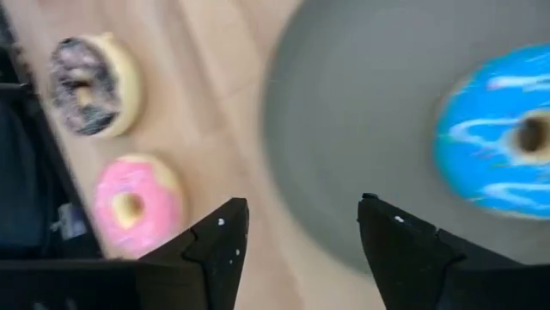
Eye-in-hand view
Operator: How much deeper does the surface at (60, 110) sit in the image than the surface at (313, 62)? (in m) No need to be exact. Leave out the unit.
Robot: 0.05
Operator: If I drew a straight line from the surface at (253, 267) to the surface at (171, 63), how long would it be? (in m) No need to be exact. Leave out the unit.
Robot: 0.18
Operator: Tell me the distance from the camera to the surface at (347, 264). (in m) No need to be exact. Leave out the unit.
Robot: 0.18
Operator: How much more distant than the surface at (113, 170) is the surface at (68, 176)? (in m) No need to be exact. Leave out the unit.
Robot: 0.06
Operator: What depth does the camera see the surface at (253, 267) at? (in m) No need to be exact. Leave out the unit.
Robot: 0.22
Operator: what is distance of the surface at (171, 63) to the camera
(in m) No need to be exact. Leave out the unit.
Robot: 0.22
